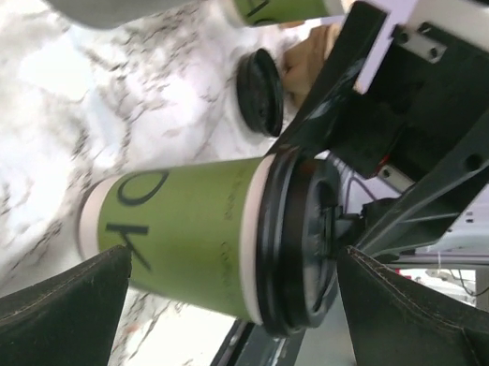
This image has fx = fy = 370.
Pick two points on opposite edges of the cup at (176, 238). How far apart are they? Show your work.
True size ≈ 13.4 cm
Edge pixels: (79, 236), (333, 243)
Size in the image = √((333 - 79)² + (243 - 236)²) = 254 px
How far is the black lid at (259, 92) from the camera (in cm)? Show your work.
True size ≈ 8.5 cm
Edge pixels: (259, 49), (259, 132)
Size in the image = 132 - 49 = 83 px
Depth = focal length × true size / size in the image = 370 × 8.5 / 83 = 37.9 cm
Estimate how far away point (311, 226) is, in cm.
16.0
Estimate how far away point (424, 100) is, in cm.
21.4
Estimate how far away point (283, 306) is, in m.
0.16
